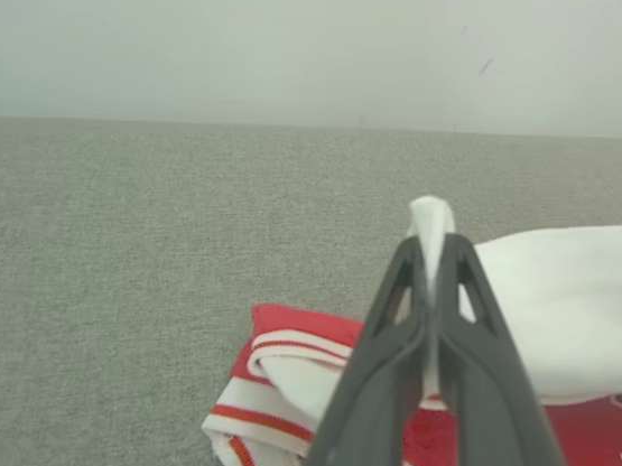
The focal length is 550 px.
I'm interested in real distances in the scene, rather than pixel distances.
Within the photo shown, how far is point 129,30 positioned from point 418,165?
0.926 feet

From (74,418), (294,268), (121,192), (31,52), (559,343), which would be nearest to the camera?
(559,343)

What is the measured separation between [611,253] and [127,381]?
16.8 cm

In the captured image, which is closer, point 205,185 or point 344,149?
point 205,185

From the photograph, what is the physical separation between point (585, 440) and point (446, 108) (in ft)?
1.400

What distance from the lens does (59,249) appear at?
0.852 ft

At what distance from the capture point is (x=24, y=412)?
0.197 metres

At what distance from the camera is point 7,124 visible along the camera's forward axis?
0.359 m

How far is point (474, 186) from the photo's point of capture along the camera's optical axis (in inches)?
13.03

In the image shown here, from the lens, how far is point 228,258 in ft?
0.852

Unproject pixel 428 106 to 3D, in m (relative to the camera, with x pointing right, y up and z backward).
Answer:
(0.121, 0.131, -0.554)

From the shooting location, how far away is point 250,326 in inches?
9.01

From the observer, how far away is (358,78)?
529 millimetres

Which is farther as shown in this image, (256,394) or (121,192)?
(121,192)

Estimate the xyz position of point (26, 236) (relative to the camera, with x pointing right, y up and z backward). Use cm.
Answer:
(-12.3, -0.2, -26.5)

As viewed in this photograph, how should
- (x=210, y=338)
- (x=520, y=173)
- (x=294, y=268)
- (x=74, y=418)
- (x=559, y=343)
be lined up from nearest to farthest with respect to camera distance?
(x=559, y=343) → (x=74, y=418) → (x=210, y=338) → (x=294, y=268) → (x=520, y=173)

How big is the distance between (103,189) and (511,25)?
1.344 ft

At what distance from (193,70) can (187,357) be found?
354 millimetres

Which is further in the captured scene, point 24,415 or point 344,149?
point 344,149

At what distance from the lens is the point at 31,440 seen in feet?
0.624

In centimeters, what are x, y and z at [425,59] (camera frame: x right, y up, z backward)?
(11.2, 17.1, -52.4)

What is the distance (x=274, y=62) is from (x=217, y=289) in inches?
12.67

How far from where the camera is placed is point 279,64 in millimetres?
513
